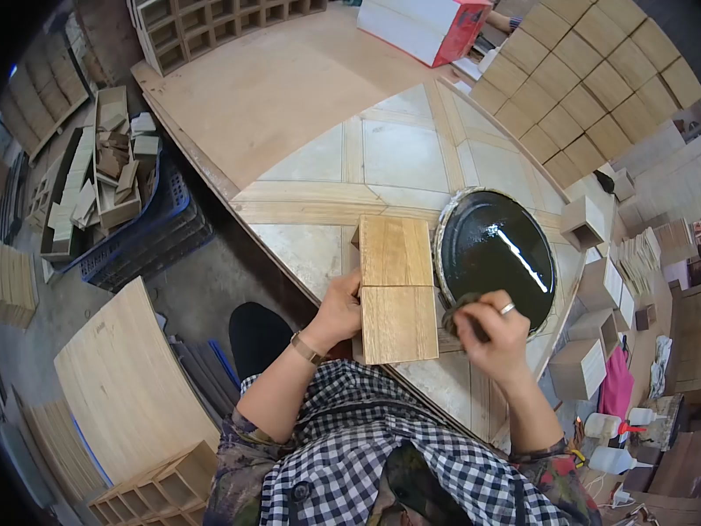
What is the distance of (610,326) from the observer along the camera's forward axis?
1.152ft

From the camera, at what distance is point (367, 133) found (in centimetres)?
47.2

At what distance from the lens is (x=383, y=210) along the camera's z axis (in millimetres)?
431

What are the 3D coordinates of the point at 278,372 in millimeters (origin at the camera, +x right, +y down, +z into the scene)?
(-92, 135, 308)

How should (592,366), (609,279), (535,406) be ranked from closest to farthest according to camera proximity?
1. (535,406)
2. (592,366)
3. (609,279)

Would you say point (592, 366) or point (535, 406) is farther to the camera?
point (592, 366)

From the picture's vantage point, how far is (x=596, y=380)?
31.2 centimetres

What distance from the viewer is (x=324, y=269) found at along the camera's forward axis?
38.9cm

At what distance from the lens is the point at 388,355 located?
0.282 m

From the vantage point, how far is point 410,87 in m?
0.535

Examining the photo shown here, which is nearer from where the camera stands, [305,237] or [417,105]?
[305,237]

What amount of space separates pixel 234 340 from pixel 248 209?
31.7cm

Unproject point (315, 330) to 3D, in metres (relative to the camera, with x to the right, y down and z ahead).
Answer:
(-0.043, 0.083, 0.323)

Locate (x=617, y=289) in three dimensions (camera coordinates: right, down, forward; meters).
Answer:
(0.599, 0.056, 0.381)

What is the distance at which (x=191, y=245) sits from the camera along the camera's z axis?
1028 millimetres

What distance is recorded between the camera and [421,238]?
0.327m

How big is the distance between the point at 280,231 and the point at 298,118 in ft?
0.802

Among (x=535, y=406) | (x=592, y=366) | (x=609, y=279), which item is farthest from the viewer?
(x=609, y=279)

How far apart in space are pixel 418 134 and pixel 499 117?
0.835 ft

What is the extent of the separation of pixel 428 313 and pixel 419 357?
52 millimetres

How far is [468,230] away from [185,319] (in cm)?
108.3

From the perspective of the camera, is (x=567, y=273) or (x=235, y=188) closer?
(x=235, y=188)

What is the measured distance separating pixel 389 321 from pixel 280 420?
18.7cm
